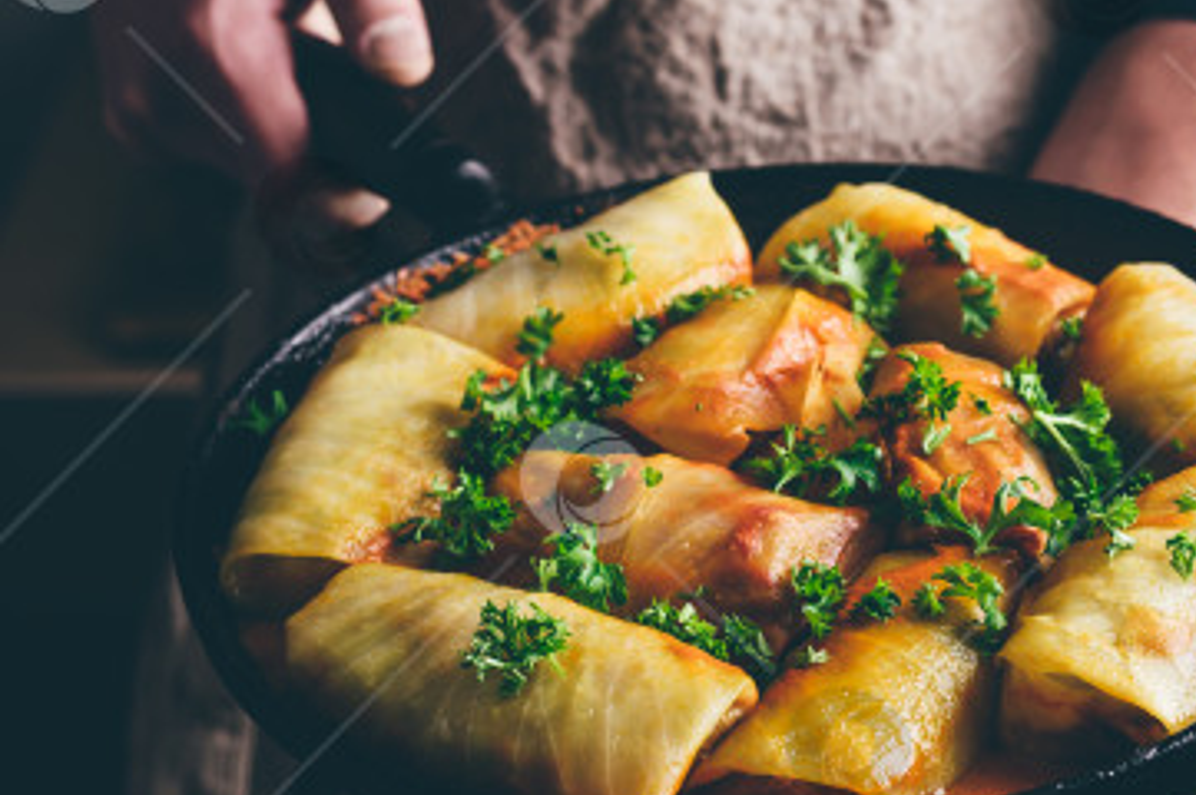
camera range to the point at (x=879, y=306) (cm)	76
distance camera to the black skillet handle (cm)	83
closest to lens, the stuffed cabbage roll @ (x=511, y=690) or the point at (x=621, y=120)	stuffed cabbage roll @ (x=511, y=690)
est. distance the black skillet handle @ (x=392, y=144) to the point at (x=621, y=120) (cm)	16
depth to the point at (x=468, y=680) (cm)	63
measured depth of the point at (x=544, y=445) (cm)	70
